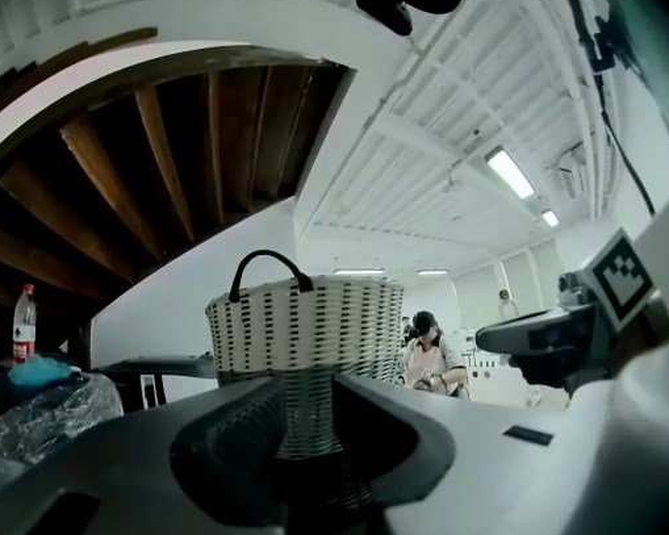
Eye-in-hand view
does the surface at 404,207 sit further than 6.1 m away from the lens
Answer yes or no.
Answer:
no
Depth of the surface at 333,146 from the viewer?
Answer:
1.34 m
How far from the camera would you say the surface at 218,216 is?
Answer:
1.39 m
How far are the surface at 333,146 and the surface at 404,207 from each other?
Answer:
1.70 m
